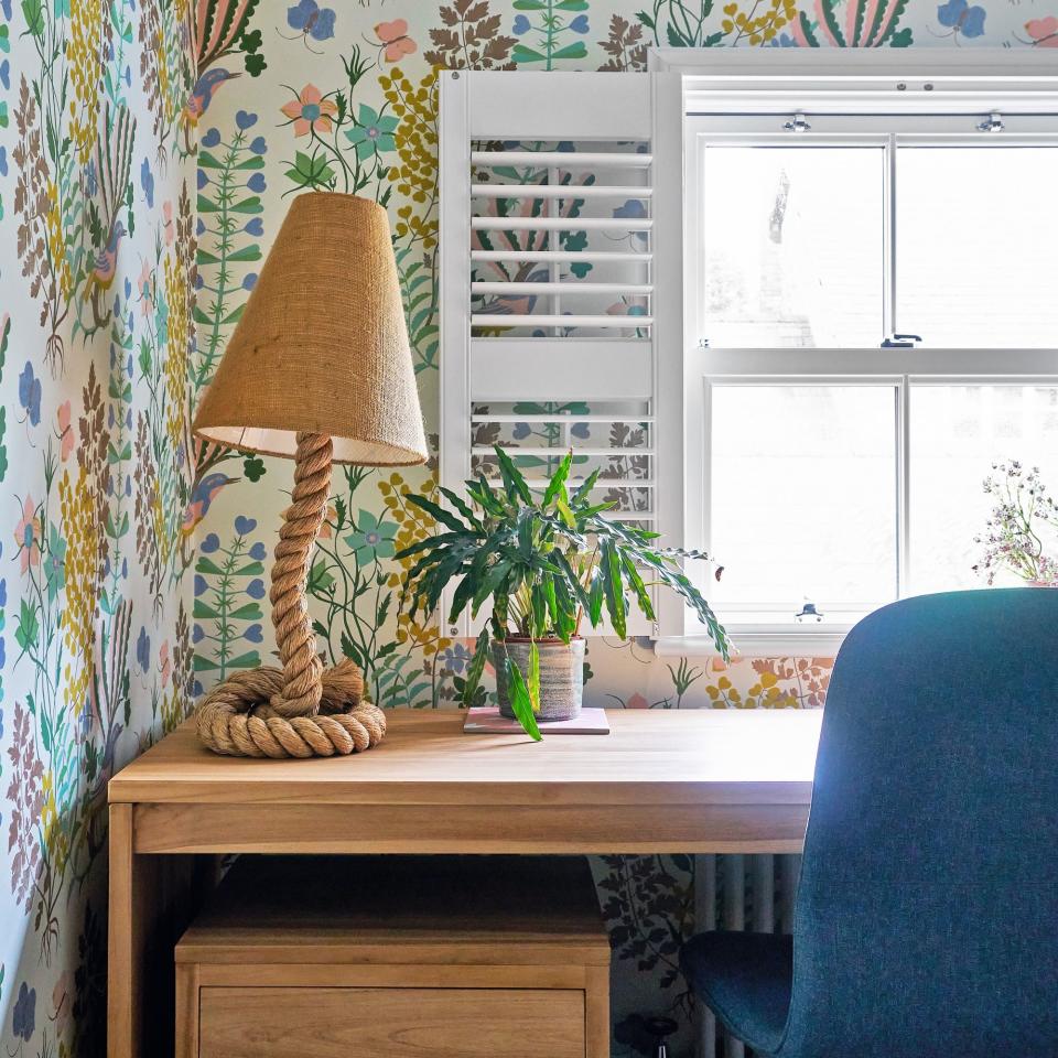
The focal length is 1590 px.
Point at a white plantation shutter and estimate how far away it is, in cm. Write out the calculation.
Location: (568, 287)
Endpoints: (541, 75), (629, 630)
Size in the image = sqrt((629 - 541)^2 + (630 - 75)^2) = 562 px
Real size ≈ 71.5 cm
Distance from the camera = focal length * real size / size in the image = 1590 * 71.5 / 562 = 202.3 cm
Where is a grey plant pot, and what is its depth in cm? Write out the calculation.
Location: (550, 676)
Endpoints: (493, 655), (583, 691)
Size in the image = sqrt((583 - 493)^2 + (691 - 655)^2) = 97 px
Real size ≈ 11.3 cm
Distance from the camera = focal length * real size / size in the image = 1590 * 11.3 / 97 = 185.2 cm
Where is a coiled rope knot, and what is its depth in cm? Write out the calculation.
Location: (302, 676)
Endpoints: (284, 755), (313, 433)
Size in the image = sqrt((313 - 284)^2 + (755 - 433)^2) = 323 px
Real size ≈ 35.0 cm
Distance from the camera = focal length * real size / size in the image = 1590 * 35.0 / 323 = 172.3 cm
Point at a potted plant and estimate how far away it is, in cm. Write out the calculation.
Location: (542, 582)
Endpoints: (400, 552), (727, 641)
Size in the image = sqrt((727 - 400)^2 + (641 - 552)^2) = 339 px
Real size ≈ 38.8 cm
Distance from the camera = focal length * real size / size in the image = 1590 * 38.8 / 339 = 182.0 cm
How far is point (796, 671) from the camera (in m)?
2.059
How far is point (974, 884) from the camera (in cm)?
138.3
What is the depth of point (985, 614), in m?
1.350
